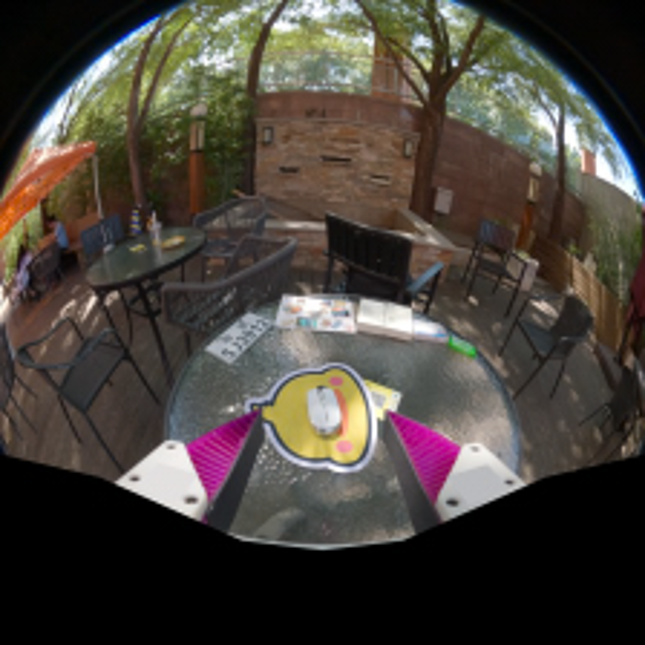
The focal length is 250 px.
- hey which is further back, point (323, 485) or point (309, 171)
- point (309, 171)
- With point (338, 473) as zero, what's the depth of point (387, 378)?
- about 0.18 m
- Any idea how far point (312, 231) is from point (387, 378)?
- about 2.05 m
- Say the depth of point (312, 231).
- about 2.31 m
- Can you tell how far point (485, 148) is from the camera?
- about 3.03 m
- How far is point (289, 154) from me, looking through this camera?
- about 3.33 m
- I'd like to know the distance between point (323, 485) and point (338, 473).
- about 0.03 m
